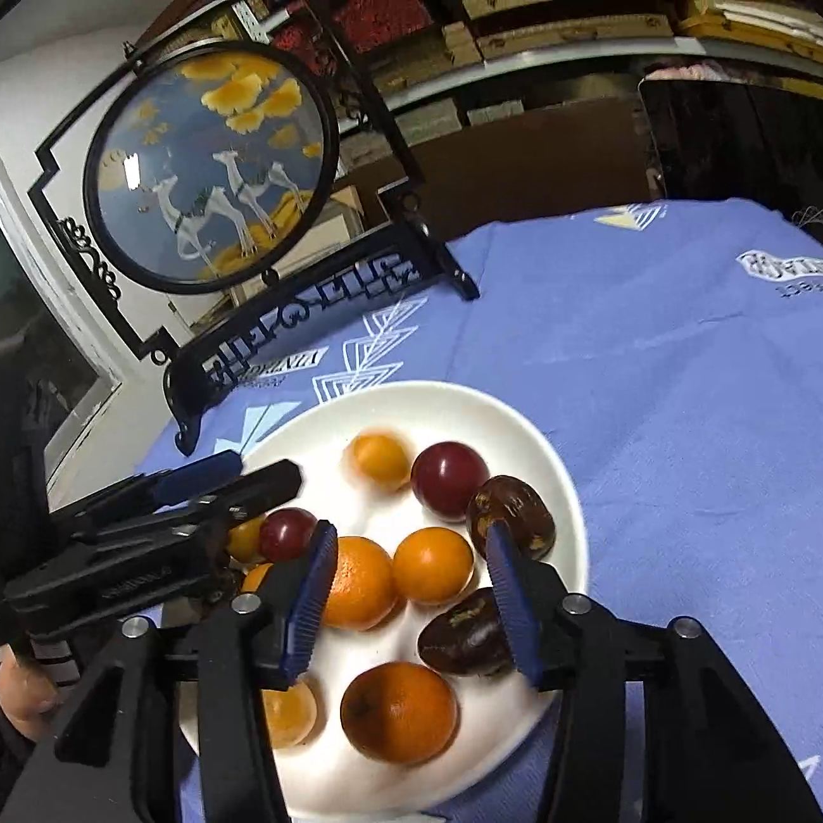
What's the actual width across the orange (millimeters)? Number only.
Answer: 36
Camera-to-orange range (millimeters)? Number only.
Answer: 154
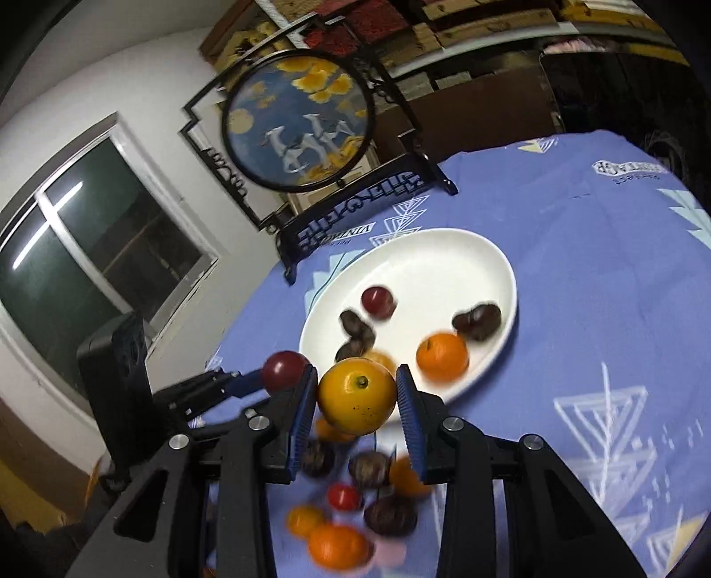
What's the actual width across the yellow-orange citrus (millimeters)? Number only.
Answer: 35
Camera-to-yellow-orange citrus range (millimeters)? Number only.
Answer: 104
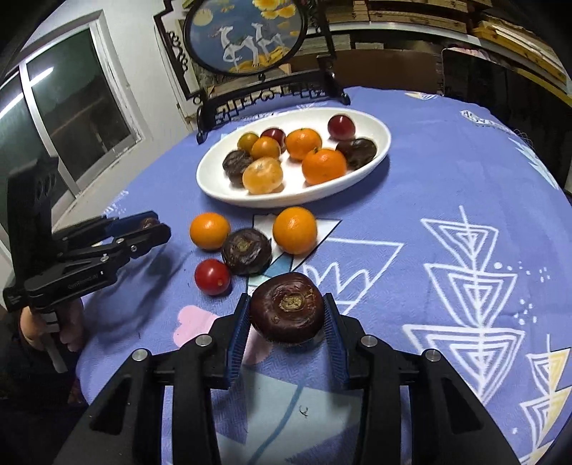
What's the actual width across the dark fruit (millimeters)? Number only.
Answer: 41
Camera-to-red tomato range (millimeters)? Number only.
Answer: 156
